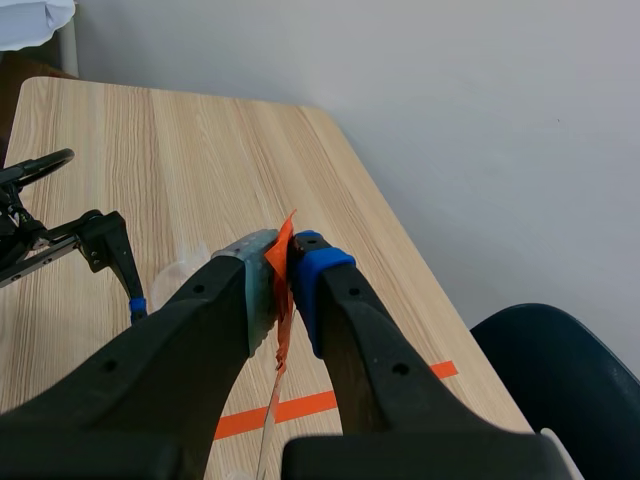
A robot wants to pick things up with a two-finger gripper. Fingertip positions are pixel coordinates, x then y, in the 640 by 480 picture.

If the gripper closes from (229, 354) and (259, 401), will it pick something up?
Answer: No

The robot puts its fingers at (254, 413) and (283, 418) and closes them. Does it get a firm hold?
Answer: Yes

